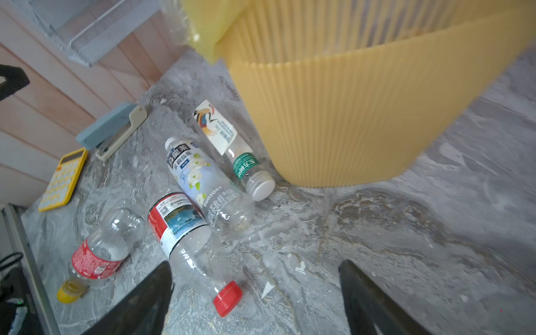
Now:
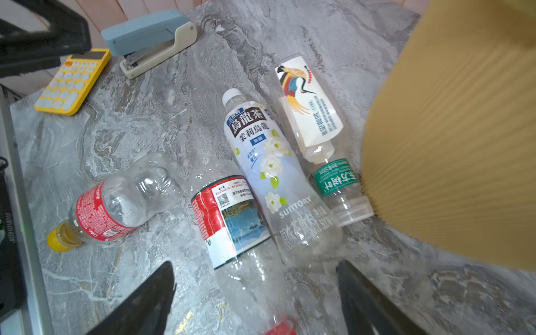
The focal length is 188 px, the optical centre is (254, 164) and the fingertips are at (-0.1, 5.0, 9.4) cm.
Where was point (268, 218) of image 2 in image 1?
[202, 212]
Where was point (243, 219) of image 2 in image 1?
[179, 218]
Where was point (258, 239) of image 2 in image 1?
[192, 227]
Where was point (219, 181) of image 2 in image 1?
[160, 199]
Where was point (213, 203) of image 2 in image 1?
[158, 215]
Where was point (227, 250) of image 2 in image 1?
[171, 242]
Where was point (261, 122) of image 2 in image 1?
[186, 152]
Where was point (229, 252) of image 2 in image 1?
[172, 242]
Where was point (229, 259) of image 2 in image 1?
[173, 247]
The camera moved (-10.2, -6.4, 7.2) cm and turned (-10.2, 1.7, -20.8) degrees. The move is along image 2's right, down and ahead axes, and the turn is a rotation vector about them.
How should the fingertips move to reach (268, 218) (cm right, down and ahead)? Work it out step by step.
In image 1: (202, 212)
Lens distortion: small
Without the rotation = (202, 212) rotated by (10.2, -1.7, 20.8) degrees = (190, 156)
Shift in x = 190 − 268 = -78 px
Pixels from centre = 190 − 254 = -64 px
Depth = (focal length × move right − pixels from centre × move ahead) ÷ shift = (188 × (-10.2) − (-64) × 7.2) ÷ (-78) = (-1917.6 − (-460.8)) ÷ (-78) = -1456.8 ÷ (-78) = 18.7 cm
Right of the camera ≈ 1.4 cm
Down from the camera ≈ 5.1 cm
Offset = (right, down, depth) − fingertips = (1.4, 5.1, 18.7) − (-0.1, 5.0, 9.4) = (1.5, 0.1, 9.3) cm
Between the fingers? no
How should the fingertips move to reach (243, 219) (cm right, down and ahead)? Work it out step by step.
In image 1: (179, 218)
Lens distortion: small
Without the rotation = (179, 218) rotated by (10.2, -1.7, 20.8) degrees = (166, 154)
Shift in x = 166 − 243 = -77 px
Pixels from centre = 166 − 254 = -88 px
Depth = (focal length × move right − pixels from centre × move ahead) ÷ shift = (188 × (-10.2) − (-88) × 7.2) ÷ (-77) = (-1917.6 − (-633.6)) ÷ (-77) = -1284 ÷ (-77) = 16.7 cm
Right of the camera ≈ -1.0 cm
Down from the camera ≈ 4.7 cm
Offset = (right, down, depth) − fingertips = (-1.0, 4.7, 16.7) − (-0.1, 5.0, 9.4) = (-0.9, -0.3, 7.3) cm
Between the fingers? no
